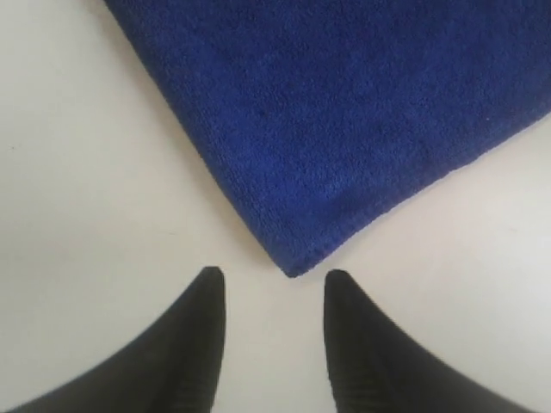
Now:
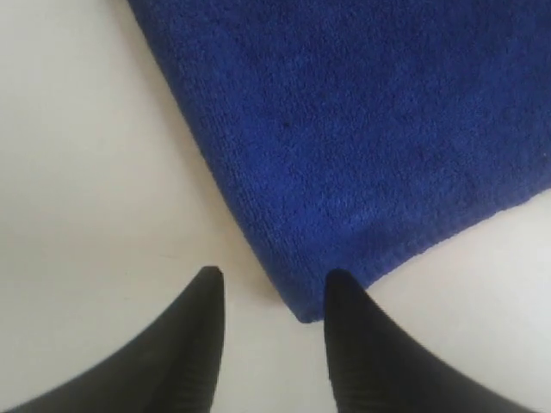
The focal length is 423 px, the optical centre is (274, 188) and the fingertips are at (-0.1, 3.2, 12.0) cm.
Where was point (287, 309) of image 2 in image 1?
[276, 267]
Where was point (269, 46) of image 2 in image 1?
[241, 48]
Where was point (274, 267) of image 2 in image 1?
[262, 232]
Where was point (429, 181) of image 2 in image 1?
[388, 150]
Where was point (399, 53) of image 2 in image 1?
[353, 43]
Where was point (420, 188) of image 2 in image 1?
[382, 157]
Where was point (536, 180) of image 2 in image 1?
[482, 141]
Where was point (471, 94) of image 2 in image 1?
[418, 72]
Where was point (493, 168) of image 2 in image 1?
[443, 134]
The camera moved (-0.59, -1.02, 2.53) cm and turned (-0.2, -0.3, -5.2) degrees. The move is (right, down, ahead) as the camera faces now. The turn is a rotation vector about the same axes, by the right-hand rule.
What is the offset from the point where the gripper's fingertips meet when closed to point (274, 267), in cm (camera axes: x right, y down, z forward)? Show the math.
In image 1: (262, 232)
Lens distortion: small
With the camera's turn undone = (262, 232) rotated by (0.2, 0.3, 5.2) degrees = (260, 229)
Shift in y = 229 - 267 = -38 px
Pixels from centre = 229 - 188 = 41 px
Depth = (focal length · move down - pixels from centre · move ahead) / shift = (423 · (-1.02) - 41 · 2.53) / (-38) = (-431.46 - 103.73) / (-38) = -535.19 / (-38) = 14.1 cm
Right of the camera = (x - centre x) · depth / focal length = (274 - 274) · 14.1 / 423 = 0.0 cm
Down from the camera = (y - centre y) · depth / focal length = (267 - 188) · 14.1 / 423 = 2.6 cm
From the fingertips = (right, down, depth) - fingertips = (0.0, 2.6, 14.1) - (-0.1, 3.2, 12.0) = (0.1, -0.6, 2.1) cm
Is that point where the fingertips would close? no
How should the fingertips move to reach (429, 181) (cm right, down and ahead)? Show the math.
In image 1: (388, 150)
Lens distortion: small
With the camera's turn undone = (388, 150) rotated by (0.2, 0.3, 5.2) degrees = (393, 159)
Shift in x = 393 - 429 = -36 px
Pixels from centre = 393 - 274 = 119 px
Depth = (focal length · move right - pixels from centre · move ahead) / shift = (423 · (-0.59) - 119 · 2.53) / (-36) = (-249.57 - 301.07) / (-36) = -550.64 / (-36) = 15.3 cm
Right of the camera = (x - centre x) · depth / focal length = (429 - 274) · 15.3 / 423 = 5.6 cm
Down from the camera = (y - centre y) · depth / focal length = (181 - 188) · 15.3 / 423 = -0.3 cm
From the fingertips = (right, down, depth) - fingertips = (5.6, -0.3, 15.3) - (-0.1, 3.2, 12.0) = (5.7, -3.5, 3.3) cm
Is that point where the fingertips would close? no
